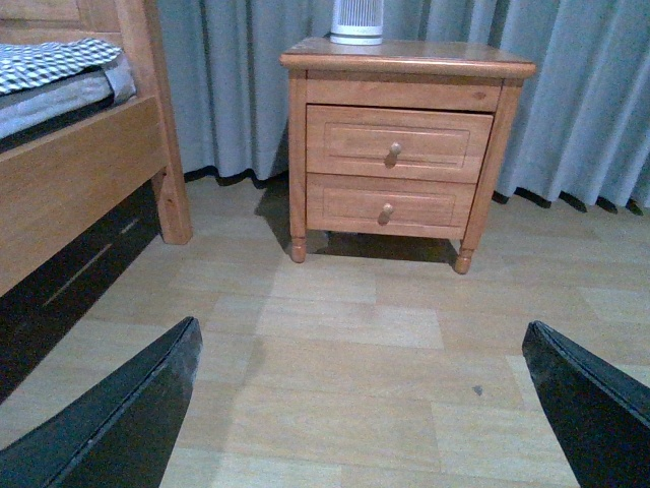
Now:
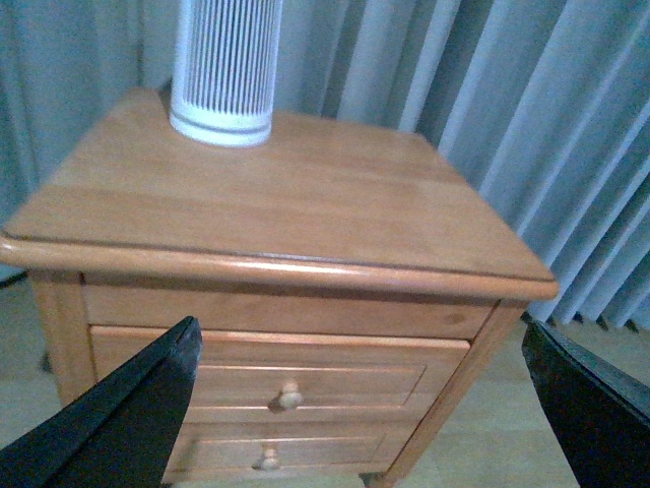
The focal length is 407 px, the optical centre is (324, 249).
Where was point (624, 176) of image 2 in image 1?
out of view
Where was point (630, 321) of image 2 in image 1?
out of view
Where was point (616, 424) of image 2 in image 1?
on the gripper
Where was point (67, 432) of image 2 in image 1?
on the gripper
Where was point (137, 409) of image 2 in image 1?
on the gripper
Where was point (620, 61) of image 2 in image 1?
out of view
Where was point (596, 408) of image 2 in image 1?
on the gripper
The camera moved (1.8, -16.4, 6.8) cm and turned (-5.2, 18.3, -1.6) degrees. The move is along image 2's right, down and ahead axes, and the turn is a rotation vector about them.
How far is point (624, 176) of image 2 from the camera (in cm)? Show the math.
Same point in image 1: out of view, so can't triangulate
Estimated depth ≈ 87.1 cm
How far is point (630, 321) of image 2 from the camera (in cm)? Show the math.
Same point in image 1: out of view, so can't triangulate
Estimated depth ≈ 136.1 cm
